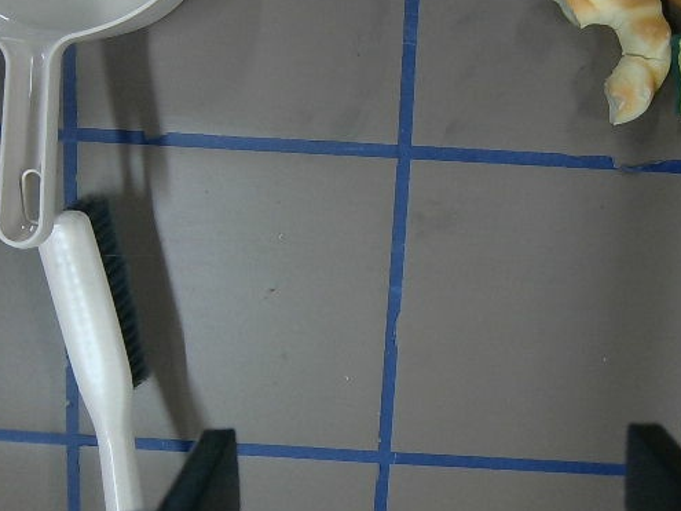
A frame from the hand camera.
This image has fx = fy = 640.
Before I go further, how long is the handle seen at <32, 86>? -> Approx. 5.0 inches.
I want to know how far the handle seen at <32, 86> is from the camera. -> Approx. 15.5 inches.
